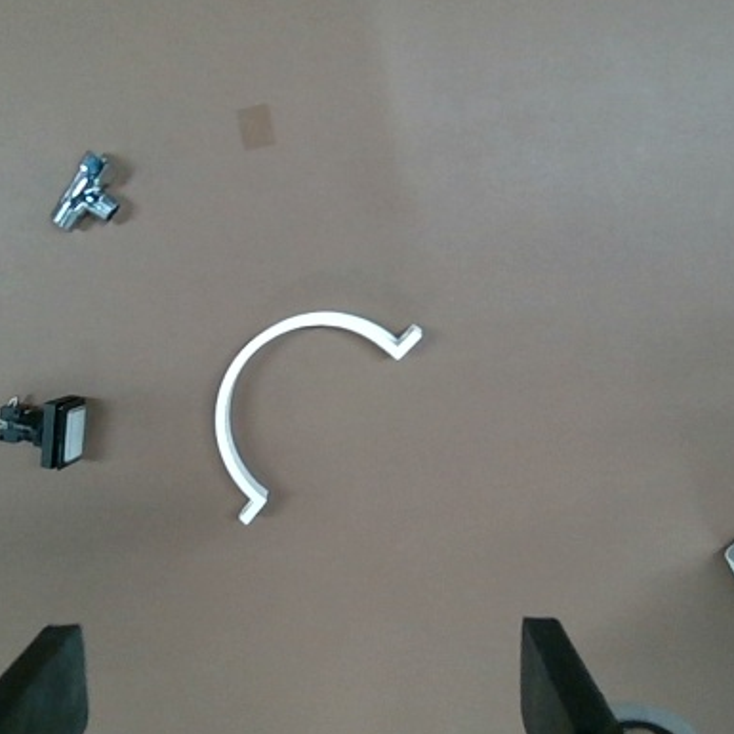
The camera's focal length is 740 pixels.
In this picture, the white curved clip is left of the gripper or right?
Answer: right
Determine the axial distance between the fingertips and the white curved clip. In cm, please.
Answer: 38.8
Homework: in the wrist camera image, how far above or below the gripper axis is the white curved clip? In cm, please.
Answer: up by 3.5
